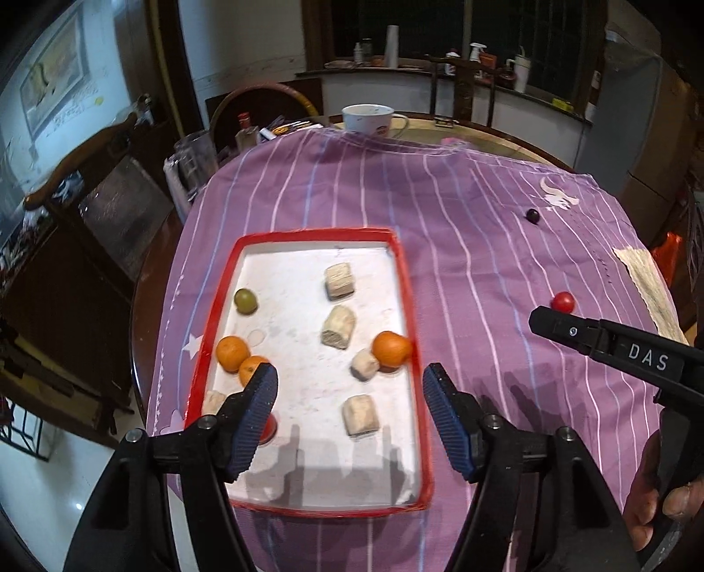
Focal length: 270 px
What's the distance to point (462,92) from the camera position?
~108.0 cm.
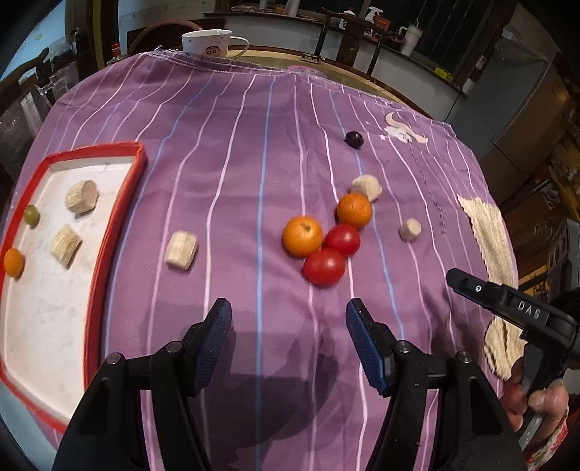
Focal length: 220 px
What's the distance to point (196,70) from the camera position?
~31.1 cm.
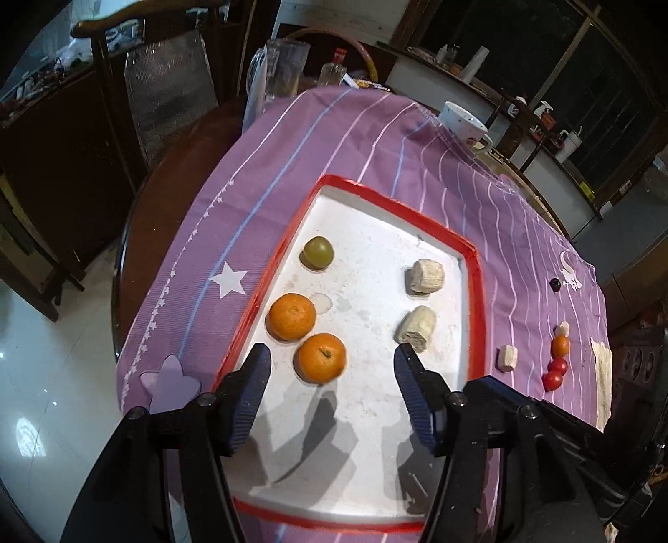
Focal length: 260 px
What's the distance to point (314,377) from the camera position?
~16.6 cm.
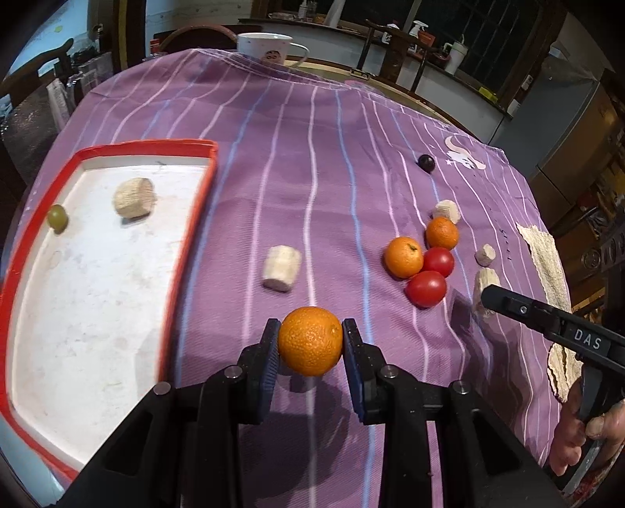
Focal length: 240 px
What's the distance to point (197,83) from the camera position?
~28.6 cm.
